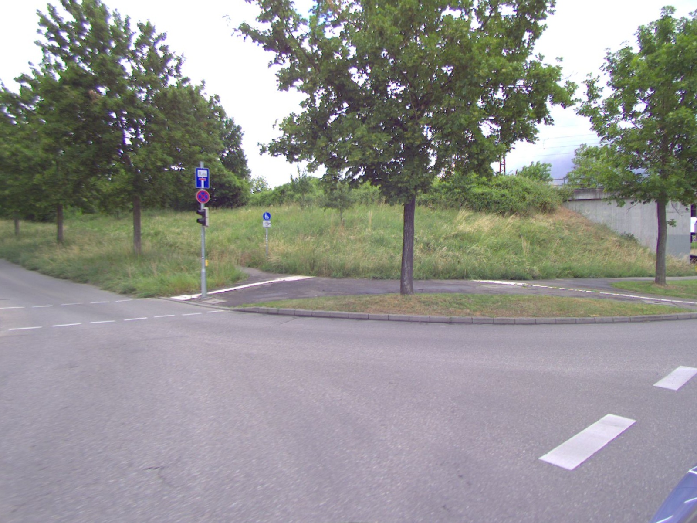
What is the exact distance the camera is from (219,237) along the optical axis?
90.9ft

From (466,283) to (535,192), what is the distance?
19.5 meters

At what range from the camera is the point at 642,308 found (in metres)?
11.2

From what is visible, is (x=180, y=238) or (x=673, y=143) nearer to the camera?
(x=673, y=143)

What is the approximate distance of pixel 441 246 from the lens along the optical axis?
72.1 ft

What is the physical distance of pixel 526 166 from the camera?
6012 centimetres

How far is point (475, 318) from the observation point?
408 inches

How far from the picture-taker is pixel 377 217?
1147 inches

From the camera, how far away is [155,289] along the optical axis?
597 inches

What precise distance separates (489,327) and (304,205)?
29.6 m

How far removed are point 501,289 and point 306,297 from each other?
23.0ft

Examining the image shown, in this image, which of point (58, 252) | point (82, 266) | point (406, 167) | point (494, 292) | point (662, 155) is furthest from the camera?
point (58, 252)

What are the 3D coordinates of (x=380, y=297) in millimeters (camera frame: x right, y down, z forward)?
(891, 969, 12003)

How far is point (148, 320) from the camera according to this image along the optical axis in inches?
409

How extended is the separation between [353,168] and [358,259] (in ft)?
28.7

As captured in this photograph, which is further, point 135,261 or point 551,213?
point 551,213

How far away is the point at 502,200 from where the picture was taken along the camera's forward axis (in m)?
32.0

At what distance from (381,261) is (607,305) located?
9.25 meters

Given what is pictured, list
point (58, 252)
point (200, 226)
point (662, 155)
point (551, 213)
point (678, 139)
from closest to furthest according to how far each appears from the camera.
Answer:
point (678, 139) < point (662, 155) < point (58, 252) < point (551, 213) < point (200, 226)

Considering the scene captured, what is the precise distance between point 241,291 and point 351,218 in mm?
14980

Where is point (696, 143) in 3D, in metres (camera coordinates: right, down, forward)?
(12.39, -4.04, 15.14)

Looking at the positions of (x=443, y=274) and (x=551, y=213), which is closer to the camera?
(x=443, y=274)

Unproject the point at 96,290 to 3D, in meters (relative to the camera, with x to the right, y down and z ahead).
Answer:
(-9.67, 1.07, 16.74)
